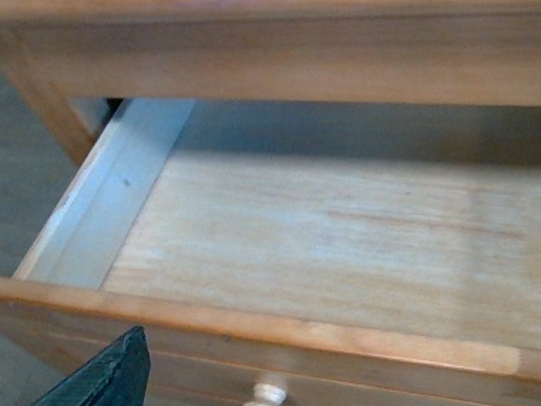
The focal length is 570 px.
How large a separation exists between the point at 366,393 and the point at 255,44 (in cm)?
20.1

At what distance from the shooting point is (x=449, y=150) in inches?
17.42

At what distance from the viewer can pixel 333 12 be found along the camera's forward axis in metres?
0.280

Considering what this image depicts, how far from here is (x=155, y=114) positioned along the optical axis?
50.1 centimetres

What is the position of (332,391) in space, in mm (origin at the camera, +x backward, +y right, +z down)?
(-296, 33, 100)

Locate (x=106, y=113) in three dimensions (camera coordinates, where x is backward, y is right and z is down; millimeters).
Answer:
(-462, -129, -71)

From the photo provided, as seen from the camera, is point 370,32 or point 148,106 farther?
point 148,106

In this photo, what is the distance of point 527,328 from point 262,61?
0.230 m

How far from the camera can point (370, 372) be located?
26.1 cm

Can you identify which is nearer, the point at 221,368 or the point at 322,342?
the point at 322,342

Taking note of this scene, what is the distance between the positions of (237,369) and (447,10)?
214 mm

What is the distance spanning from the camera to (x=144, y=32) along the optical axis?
344mm

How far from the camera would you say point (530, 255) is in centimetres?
36.9

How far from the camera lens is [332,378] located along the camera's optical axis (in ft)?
0.924

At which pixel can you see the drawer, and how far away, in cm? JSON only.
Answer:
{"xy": [336, 238], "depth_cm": 42.1}

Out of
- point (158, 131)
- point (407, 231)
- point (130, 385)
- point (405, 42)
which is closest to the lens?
point (130, 385)

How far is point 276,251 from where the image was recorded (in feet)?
1.404

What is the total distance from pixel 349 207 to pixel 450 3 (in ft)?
0.667
